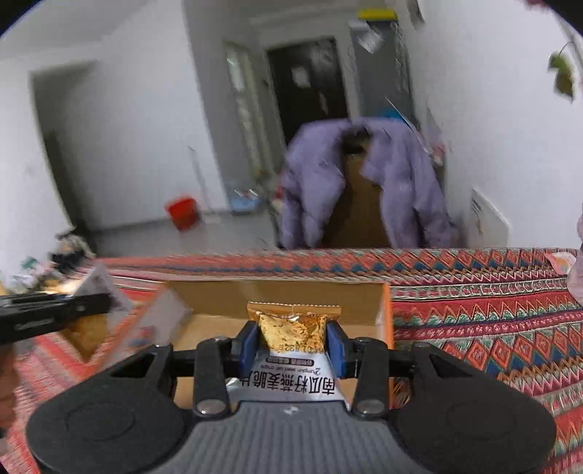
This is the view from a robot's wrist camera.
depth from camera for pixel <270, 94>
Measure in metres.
3.92 m.
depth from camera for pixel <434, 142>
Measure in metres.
1.65 m.
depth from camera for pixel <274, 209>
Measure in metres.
1.46 m.
